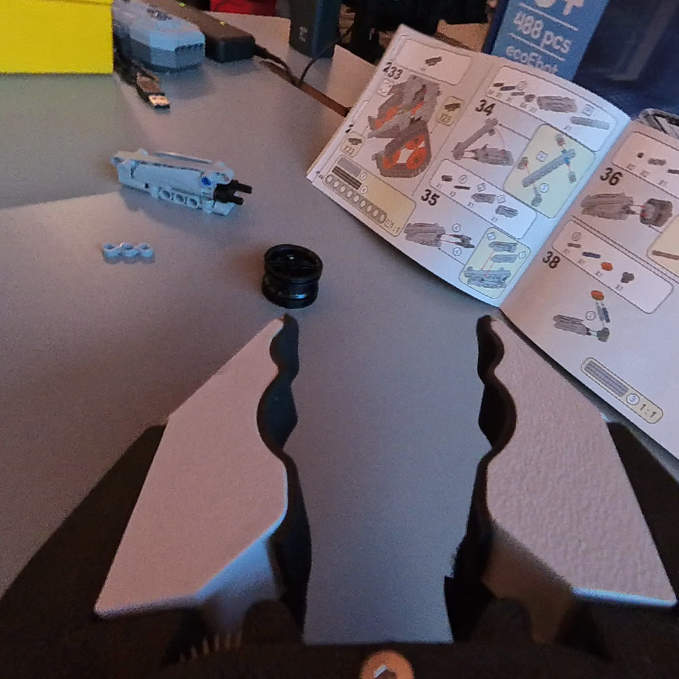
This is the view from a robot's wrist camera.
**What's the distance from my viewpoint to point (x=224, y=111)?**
Estimated at 41.8 centimetres.

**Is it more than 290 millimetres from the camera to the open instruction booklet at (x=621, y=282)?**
No.

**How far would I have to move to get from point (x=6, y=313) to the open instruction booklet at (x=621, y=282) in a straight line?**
Roughly 29.3 centimetres in a straight line.

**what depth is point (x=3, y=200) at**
Its depth is about 27.4 centimetres.

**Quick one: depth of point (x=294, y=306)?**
Point (x=294, y=306) sits about 25.5 centimetres away.

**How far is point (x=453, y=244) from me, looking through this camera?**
Point (x=453, y=244) sits about 27.9 centimetres away.

